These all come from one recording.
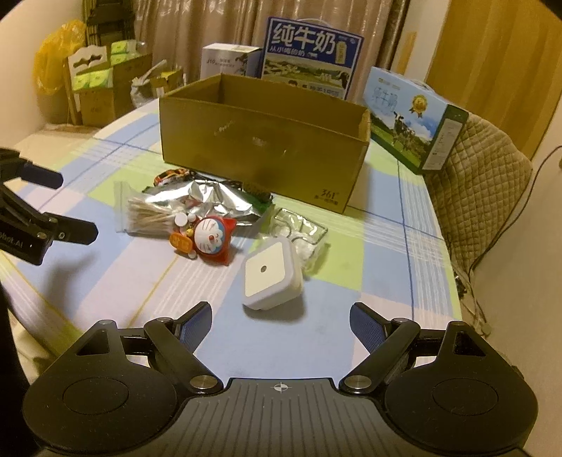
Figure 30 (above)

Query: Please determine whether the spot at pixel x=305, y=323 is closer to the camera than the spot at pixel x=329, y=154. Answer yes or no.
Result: yes
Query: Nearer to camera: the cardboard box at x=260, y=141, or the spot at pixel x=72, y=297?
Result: the spot at pixel x=72, y=297
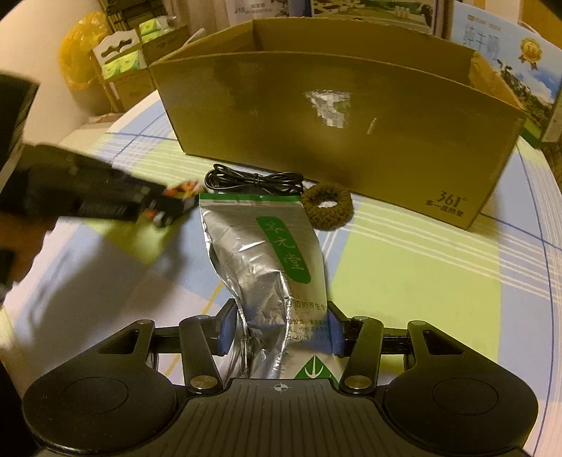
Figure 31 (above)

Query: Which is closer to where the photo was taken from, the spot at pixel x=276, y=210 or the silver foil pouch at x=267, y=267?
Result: the silver foil pouch at x=267, y=267
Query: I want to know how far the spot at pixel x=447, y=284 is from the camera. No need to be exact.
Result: around 176 mm
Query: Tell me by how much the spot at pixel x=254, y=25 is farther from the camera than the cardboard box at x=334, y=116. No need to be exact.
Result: around 123 mm
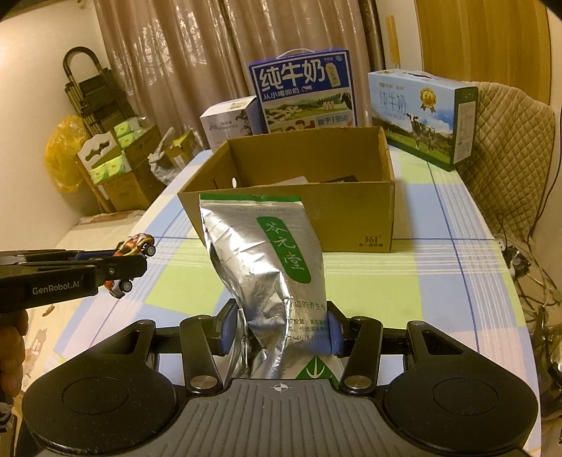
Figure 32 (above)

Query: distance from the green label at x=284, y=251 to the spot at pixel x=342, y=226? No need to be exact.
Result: around 256 mm
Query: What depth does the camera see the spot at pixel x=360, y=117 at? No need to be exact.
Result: around 1330 mm
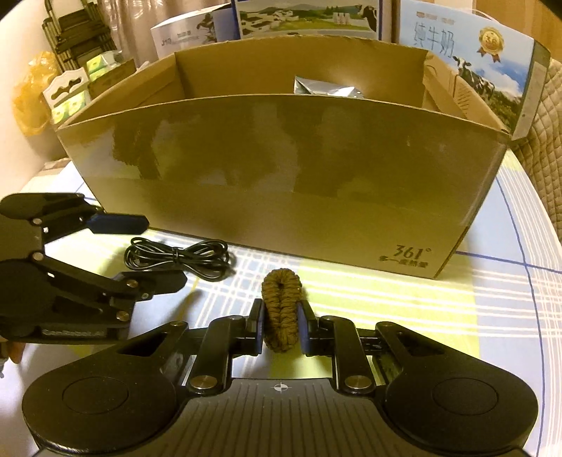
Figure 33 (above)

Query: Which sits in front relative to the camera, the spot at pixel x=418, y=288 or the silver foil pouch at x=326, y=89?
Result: the spot at pixel x=418, y=288
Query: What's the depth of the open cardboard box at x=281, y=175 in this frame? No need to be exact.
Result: around 142 mm
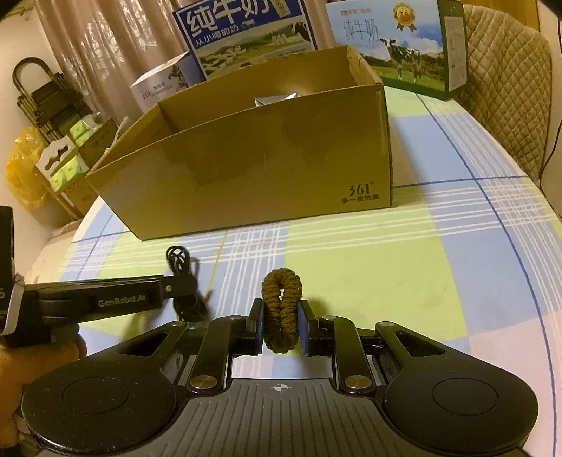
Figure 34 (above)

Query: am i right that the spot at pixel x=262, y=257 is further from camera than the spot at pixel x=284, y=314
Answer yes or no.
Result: yes
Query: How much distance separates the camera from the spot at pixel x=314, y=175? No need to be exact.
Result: around 229 mm
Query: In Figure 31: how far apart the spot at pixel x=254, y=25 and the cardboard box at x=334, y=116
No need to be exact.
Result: around 283 mm
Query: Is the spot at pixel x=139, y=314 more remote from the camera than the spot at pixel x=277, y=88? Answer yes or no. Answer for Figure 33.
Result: no
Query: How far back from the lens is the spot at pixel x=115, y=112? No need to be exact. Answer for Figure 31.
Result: around 1137 mm
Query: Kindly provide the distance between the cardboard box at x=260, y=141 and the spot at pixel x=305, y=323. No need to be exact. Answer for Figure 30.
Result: around 254 mm
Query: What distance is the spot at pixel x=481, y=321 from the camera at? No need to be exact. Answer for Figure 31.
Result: around 153 mm
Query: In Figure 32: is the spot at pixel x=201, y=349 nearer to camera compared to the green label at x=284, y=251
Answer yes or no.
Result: yes
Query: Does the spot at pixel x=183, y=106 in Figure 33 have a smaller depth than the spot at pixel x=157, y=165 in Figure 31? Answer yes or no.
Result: yes
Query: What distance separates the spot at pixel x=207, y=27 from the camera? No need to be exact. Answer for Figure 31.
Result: around 1248 mm
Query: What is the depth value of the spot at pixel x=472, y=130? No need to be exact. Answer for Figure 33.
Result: around 85 mm
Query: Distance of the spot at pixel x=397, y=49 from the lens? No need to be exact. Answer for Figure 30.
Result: around 1036 mm
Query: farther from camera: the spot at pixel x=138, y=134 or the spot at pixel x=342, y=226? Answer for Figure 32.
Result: the spot at pixel x=138, y=134
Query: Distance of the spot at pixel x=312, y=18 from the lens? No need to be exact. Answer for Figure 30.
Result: around 1118 mm
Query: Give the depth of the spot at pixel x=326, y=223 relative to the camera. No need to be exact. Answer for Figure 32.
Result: around 376 mm
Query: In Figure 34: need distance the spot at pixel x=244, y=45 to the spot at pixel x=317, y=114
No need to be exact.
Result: around 332 mm
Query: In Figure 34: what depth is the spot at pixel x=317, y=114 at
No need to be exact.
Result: around 181 mm
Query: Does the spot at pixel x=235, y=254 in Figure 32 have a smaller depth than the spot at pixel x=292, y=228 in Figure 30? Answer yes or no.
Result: yes
